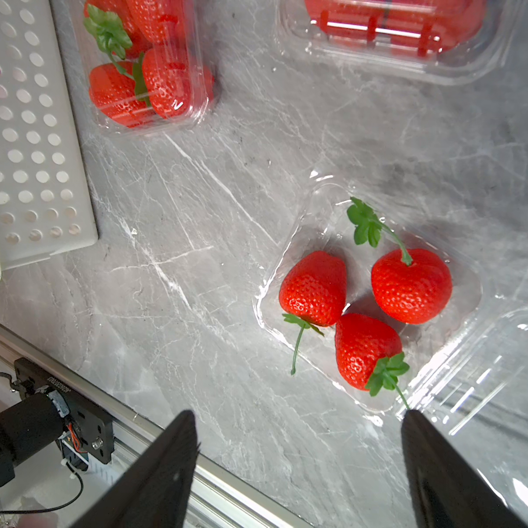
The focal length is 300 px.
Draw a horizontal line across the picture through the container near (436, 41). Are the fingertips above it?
No.
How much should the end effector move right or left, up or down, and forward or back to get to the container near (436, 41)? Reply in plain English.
Travel 0.05 m right, 0.11 m up and 0.08 m forward.
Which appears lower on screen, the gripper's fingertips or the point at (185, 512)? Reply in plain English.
In the 2D image, the point at (185, 512) appears lower than the gripper's fingertips.
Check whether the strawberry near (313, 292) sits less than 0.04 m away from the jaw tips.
no
